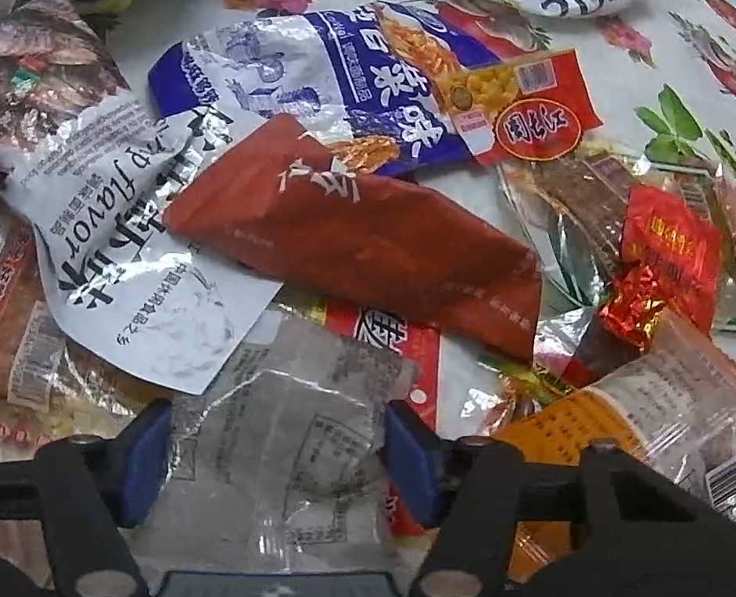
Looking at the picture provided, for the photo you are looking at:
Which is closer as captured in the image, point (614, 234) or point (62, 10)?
point (62, 10)

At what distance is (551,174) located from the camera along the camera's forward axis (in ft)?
0.843

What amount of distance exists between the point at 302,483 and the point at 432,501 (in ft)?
0.181

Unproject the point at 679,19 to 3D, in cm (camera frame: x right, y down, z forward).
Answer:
(29.3, -24.5, 43.5)

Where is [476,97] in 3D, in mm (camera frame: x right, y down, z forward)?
(53, -93, 260)

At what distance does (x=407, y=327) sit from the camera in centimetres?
20.8

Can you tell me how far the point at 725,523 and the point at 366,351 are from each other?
11.7 centimetres

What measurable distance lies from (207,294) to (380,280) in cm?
5.6

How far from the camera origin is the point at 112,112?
170mm

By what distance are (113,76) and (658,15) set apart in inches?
17.86

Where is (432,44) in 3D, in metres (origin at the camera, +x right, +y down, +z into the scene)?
(0.035, -0.125, 0.271)

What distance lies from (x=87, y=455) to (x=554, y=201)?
0.213 metres

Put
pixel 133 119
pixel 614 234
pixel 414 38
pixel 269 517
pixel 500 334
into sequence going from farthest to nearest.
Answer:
pixel 414 38, pixel 614 234, pixel 500 334, pixel 133 119, pixel 269 517

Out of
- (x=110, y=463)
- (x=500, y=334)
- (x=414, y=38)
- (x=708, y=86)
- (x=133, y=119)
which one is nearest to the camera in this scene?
(x=110, y=463)

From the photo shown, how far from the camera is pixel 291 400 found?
0.505 ft

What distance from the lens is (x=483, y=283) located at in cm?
20.0

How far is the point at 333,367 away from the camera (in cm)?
16.2

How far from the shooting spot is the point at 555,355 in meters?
0.217

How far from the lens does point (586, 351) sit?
0.216 m

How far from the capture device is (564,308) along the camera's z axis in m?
0.228

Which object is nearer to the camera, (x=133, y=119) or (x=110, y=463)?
(x=110, y=463)

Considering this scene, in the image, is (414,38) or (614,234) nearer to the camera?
(614,234)
